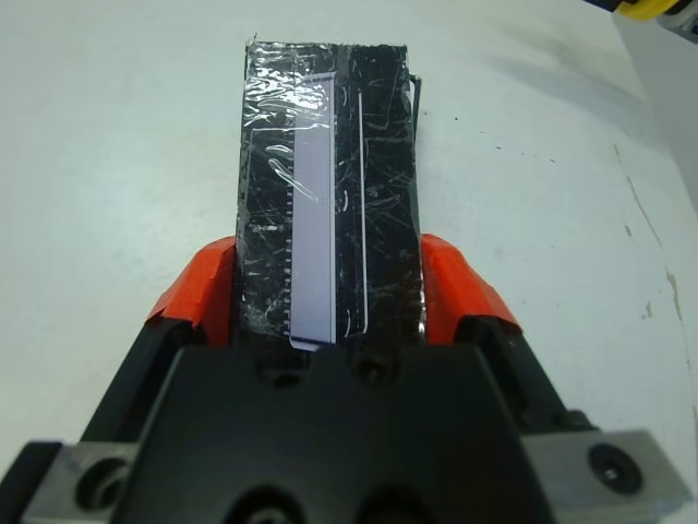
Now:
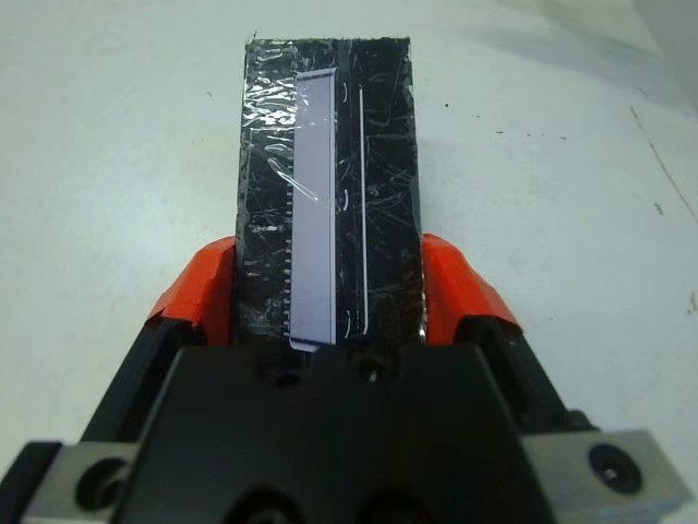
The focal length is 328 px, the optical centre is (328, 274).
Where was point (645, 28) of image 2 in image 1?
[638, 81]
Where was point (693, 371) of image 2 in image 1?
[643, 365]
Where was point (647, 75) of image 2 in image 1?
[633, 120]
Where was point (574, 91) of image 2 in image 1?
[566, 124]
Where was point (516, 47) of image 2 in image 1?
[520, 82]
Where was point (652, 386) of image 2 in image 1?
[604, 370]
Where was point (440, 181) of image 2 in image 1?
[441, 179]
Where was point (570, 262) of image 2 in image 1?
[544, 260]
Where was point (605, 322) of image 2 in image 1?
[568, 312]
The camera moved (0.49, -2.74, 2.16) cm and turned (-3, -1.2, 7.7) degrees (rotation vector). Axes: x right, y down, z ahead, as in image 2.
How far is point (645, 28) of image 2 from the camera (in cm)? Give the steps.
Match in image 1: (638, 81)
Lens distortion: too large to triangulate
Depth ≈ 24.1 cm
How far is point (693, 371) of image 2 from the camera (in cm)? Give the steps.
Match in image 1: (643, 365)
Lens distortion: too large to triangulate
Depth ≈ 13.9 cm
